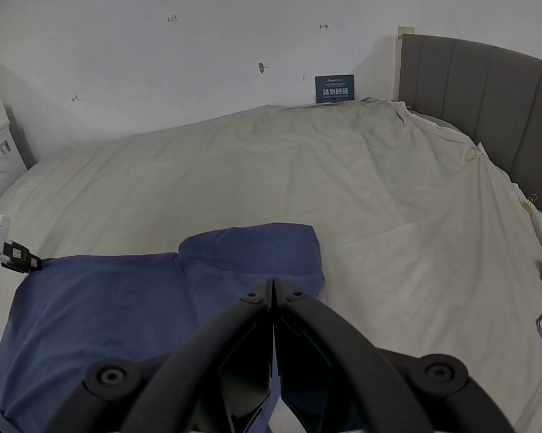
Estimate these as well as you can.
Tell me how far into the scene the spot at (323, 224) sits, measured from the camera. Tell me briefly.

37.3 cm.

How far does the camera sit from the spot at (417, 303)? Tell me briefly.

About 25.1 cm from the camera.

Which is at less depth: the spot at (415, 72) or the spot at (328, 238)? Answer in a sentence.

It looks like the spot at (328, 238) is nearer.

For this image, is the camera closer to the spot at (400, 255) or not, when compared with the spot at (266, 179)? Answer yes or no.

Yes

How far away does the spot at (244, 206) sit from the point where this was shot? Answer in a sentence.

The depth is 43.0 cm.

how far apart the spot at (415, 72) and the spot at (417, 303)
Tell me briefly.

roughly 79.3 cm

